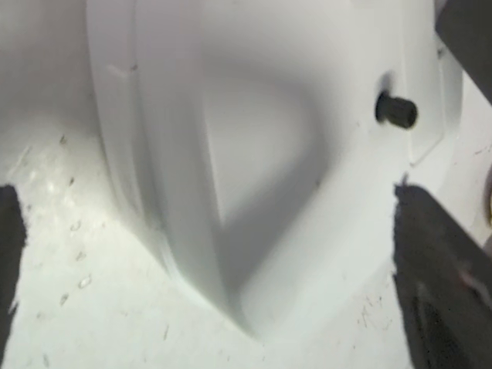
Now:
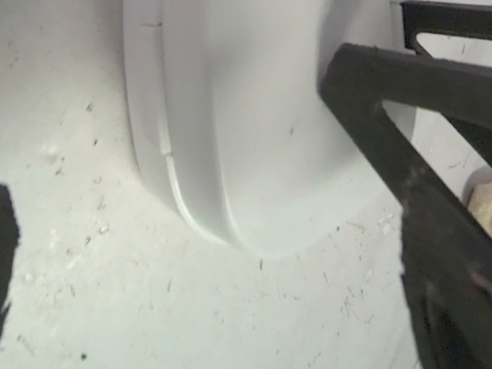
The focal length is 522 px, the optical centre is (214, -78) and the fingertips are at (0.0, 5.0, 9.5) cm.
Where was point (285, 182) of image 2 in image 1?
[310, 247]
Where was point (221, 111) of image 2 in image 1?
[219, 158]
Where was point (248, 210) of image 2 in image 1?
[264, 289]
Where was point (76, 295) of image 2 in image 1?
[51, 364]
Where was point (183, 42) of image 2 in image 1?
[168, 83]
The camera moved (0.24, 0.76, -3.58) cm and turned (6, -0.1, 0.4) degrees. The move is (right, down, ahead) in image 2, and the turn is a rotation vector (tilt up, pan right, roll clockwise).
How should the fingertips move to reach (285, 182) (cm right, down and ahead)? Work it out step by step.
Match in image 1: (310, 247)
Lens distortion: small
Without the rotation = (310, 247) rotated by (-6, 0.1, -0.4) degrees = (321, 328)
Parallax in y = 328 − 182 = 146 px
Pixels from centre = 328 − (-78) = 406 px
Depth = (focal length × move down − pixels from centre × move ahead) ÷ parallax = (522 × 0.76 − 406 × (-3.58)) ÷ 146 = (396.72 − (-1453.48)) ÷ 146 = 1850.2 ÷ 146 = 12.7 cm
Right of the camera ≈ 1.7 cm
Down from the camera ≈ 5.9 cm
From the fingertips = (right, down, depth) − fingertips = (1.7, 5.9, 12.7) − (0.0, 5.0, 9.5) = (1.7, 0.9, 3.2) cm
Between the fingers? no
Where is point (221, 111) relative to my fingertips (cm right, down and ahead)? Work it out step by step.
Match in image 1: (219, 158)
Lens distortion: small
Without the rotation = (219, 158) rotated by (-6, 0.1, -0.4) degrees = (222, 227)
Parallax in y = 227 − 111 = 116 px
Pixels from centre = 227 − (-78) = 305 px
Depth = (focal length × move down − pixels from centre × move ahead) ÷ parallax = (522 × 0.76 − 305 × (-3.58)) ÷ 116 = (396.72 − (-1091.9)) ÷ 116 = 1488.62 ÷ 116 = 12.8 cm
Right of the camera ≈ 0.2 cm
Down from the camera ≈ 4.3 cm
From the fingertips = (right, down, depth) − fingertips = (0.2, 4.3, 12.8) − (0.0, 5.0, 9.5) = (0.2, -0.7, 3.3) cm
Between the fingers? no
